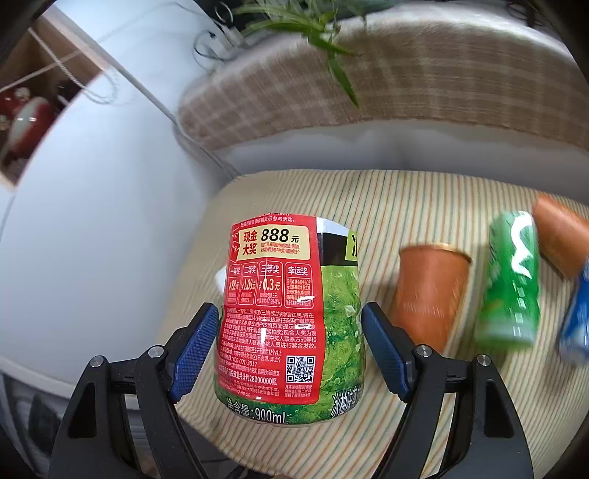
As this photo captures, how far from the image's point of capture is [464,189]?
0.697ft

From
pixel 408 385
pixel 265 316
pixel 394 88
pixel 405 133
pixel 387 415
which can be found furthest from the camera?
pixel 405 133

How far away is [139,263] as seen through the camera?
15.37 inches

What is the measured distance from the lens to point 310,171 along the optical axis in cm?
35.5

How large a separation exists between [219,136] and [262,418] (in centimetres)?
45.5

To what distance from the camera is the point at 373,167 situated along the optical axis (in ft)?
1.092

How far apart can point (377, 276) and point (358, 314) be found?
0.137 metres

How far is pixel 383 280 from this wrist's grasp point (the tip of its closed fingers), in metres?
0.134

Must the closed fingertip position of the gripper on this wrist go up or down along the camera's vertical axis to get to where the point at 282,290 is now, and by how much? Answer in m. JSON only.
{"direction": "up", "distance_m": 0.018}

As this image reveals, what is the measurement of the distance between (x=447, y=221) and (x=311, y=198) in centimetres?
19.1

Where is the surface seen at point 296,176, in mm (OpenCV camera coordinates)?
(11, -114, 365)

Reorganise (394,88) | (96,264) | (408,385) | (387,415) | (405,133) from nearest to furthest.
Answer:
1. (408,385)
2. (387,415)
3. (394,88)
4. (405,133)
5. (96,264)

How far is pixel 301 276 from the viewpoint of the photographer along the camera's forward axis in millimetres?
94

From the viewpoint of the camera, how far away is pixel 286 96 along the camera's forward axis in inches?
10.43

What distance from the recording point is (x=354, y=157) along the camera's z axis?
331 mm

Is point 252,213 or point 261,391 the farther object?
point 252,213

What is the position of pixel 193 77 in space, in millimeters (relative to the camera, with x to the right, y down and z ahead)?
(-221, -389, 382)

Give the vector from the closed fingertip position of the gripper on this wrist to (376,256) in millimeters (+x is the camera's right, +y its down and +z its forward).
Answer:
(95, -24, 108)

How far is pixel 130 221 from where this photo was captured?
1.193 ft

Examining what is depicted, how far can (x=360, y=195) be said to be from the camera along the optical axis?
0.931 feet

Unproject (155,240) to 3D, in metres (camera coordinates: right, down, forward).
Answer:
(-0.279, -0.009, 0.415)

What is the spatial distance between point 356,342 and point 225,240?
0.318 m

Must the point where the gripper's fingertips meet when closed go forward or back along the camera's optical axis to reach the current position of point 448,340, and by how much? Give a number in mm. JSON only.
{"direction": "forward", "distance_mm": 30}

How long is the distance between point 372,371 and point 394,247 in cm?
13.3

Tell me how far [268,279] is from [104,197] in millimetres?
412

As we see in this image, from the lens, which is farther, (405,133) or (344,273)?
(405,133)
